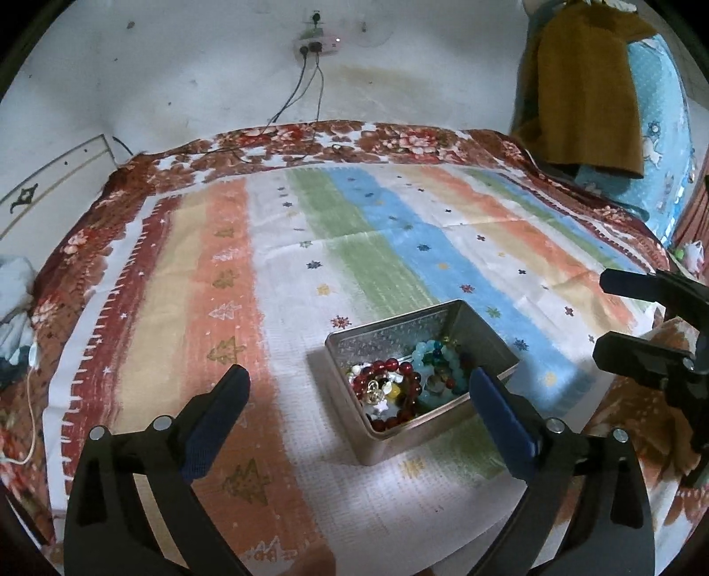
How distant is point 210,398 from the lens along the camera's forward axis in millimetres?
79

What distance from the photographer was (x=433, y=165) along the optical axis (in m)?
0.895

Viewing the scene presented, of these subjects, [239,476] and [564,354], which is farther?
[564,354]

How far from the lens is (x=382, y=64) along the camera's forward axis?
894 millimetres

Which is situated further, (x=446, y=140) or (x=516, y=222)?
(x=446, y=140)

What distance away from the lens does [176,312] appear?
300mm

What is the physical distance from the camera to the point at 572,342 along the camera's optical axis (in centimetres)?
29.6

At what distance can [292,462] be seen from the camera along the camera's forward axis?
18.7 cm

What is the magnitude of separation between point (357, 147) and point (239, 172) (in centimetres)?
47.1

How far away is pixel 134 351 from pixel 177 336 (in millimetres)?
65

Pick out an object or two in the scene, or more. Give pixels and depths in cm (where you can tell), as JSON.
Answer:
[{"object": "red bead bracelet", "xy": [401, 390]}, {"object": "blue-green bead bracelet", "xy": [439, 359]}, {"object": "silver metal tin", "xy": [399, 437], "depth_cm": 16.0}]

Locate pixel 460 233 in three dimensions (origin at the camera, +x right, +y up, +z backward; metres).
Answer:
(0.201, 0.117, -0.505)

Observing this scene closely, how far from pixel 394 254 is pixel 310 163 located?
535 millimetres

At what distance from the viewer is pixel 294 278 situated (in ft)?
1.217

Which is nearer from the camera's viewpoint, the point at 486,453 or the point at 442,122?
the point at 486,453

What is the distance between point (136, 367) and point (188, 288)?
0.481ft

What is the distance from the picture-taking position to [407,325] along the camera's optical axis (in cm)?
24.6

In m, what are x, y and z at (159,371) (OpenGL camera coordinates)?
(-0.215, -0.085, -0.226)
